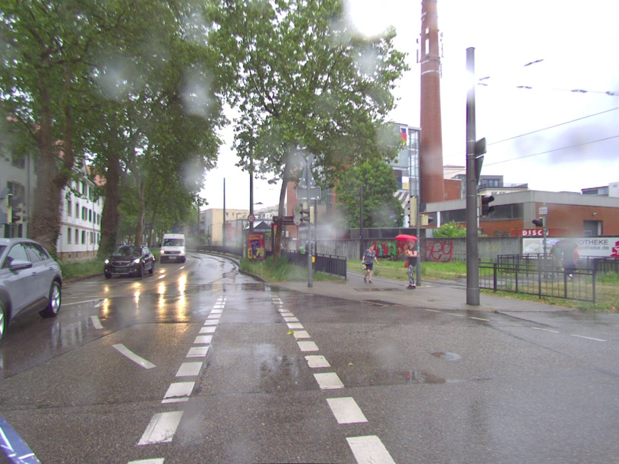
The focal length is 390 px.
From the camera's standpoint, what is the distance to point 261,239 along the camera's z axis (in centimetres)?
2624

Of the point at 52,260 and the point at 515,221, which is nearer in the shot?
the point at 52,260

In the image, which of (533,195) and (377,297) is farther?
(533,195)

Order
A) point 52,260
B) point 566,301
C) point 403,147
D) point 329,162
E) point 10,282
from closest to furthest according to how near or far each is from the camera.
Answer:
1. point 10,282
2. point 52,260
3. point 566,301
4. point 329,162
5. point 403,147

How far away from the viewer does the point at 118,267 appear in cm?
1826

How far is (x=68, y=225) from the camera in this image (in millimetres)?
41122

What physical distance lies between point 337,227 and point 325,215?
30.6 m

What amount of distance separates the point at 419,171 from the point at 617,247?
125 ft

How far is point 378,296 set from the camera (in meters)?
11.6

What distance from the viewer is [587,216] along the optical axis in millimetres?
29732

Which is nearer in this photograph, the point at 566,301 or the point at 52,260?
the point at 52,260

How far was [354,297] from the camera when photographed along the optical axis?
1160 cm

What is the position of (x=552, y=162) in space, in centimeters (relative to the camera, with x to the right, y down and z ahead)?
(1133, -315, 1825)

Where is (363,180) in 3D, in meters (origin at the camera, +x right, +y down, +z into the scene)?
(6.97, -6.38, 49.48)

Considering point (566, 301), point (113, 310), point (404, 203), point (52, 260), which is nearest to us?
point (52, 260)

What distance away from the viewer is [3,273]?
19.2 feet

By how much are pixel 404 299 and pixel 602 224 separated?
28450mm

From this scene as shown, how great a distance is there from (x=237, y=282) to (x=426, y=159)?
4745 centimetres

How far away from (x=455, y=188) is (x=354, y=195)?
93.9 feet

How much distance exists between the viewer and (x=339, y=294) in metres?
12.3

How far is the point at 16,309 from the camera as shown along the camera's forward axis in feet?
20.0

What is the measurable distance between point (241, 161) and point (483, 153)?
1236 centimetres

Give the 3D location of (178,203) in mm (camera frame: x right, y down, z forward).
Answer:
(-14034, -3013, 41066)
